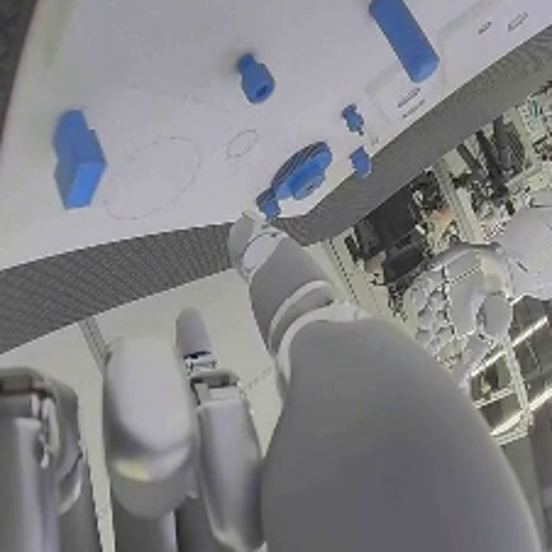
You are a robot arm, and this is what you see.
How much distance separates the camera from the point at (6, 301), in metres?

0.187 m

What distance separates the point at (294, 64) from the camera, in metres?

0.164 m

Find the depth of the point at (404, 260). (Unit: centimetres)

207.0 cm

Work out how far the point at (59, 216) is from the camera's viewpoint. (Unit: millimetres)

158 mm

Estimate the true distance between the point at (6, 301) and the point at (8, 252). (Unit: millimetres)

64 mm

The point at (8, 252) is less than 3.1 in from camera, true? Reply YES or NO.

NO

